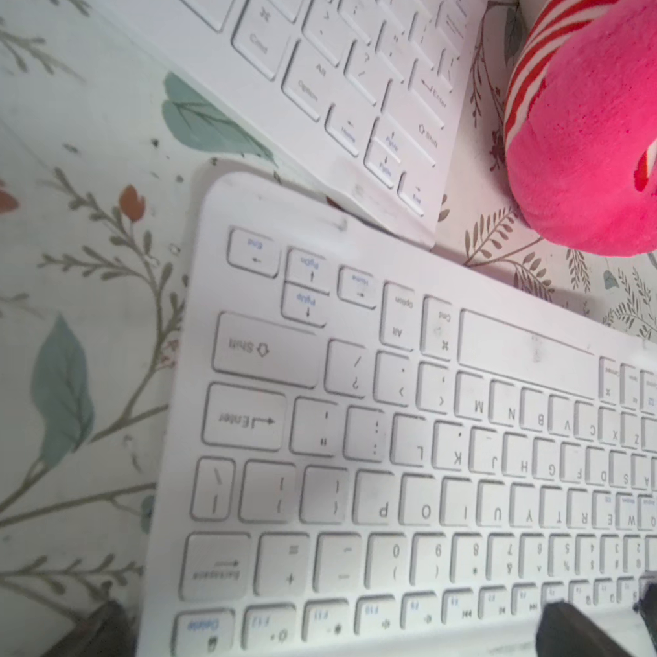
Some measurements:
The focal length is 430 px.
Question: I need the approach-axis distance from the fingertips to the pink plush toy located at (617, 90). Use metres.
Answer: 0.103

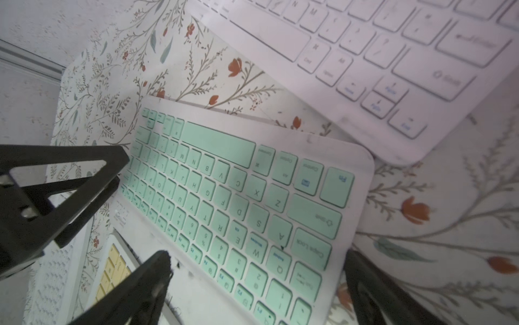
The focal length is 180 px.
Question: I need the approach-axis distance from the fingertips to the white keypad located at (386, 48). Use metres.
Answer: 0.056

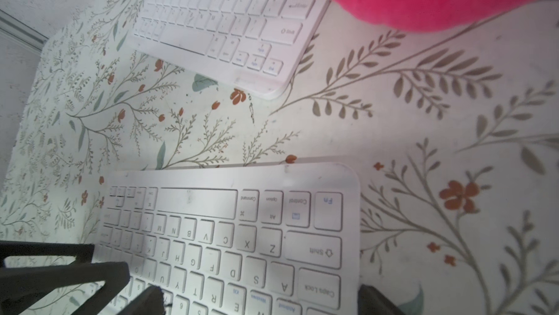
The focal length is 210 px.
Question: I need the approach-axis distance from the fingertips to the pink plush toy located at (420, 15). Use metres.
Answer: 0.045

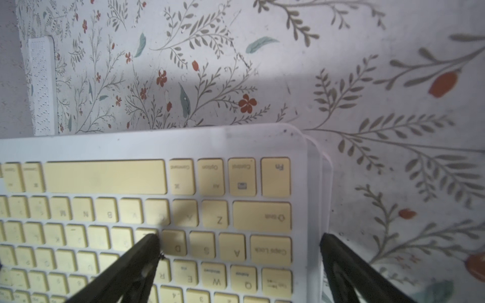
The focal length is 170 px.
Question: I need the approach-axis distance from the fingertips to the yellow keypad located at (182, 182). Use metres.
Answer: 0.011

